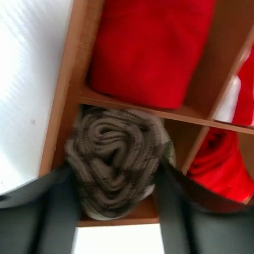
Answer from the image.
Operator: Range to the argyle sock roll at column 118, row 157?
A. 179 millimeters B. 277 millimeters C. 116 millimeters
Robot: C. 116 millimeters
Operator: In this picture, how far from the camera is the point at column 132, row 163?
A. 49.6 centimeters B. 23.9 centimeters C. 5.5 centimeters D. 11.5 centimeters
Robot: D. 11.5 centimeters
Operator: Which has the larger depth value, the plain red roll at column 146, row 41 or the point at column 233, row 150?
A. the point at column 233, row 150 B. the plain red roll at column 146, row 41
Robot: A. the point at column 233, row 150
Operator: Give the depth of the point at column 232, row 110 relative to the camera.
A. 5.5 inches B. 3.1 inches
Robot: A. 5.5 inches
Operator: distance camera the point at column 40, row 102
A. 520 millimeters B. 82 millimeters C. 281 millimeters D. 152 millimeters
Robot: D. 152 millimeters
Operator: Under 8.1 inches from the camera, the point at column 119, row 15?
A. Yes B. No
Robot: A. Yes
